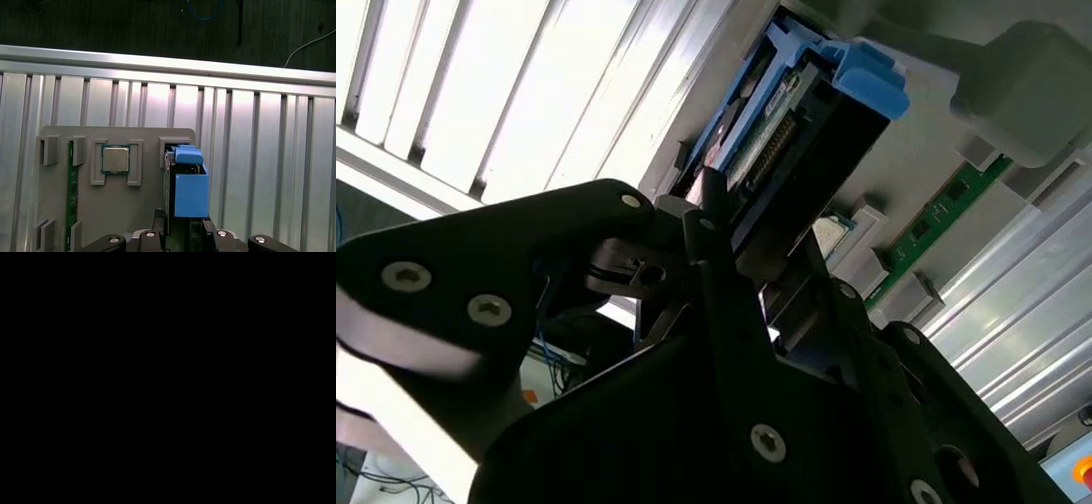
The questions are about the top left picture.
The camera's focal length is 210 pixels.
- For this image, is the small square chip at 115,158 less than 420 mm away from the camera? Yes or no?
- yes
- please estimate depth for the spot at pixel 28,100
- 276 mm
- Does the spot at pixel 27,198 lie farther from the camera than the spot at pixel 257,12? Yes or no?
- no
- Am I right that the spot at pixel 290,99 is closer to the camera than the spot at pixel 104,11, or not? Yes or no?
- yes
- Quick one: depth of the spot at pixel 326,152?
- 289 mm
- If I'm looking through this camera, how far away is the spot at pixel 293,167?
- 287 mm
